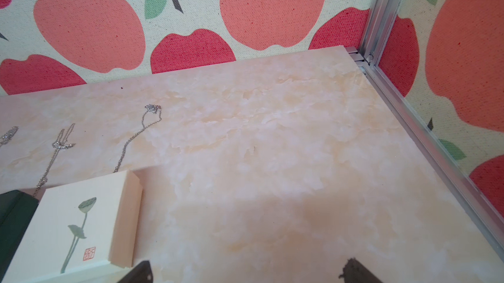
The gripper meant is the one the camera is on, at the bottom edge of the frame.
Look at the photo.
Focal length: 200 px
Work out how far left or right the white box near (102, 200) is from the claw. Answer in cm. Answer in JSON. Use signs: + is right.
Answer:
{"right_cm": -14}
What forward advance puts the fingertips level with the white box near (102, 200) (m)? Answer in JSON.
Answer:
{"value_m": 0.09}
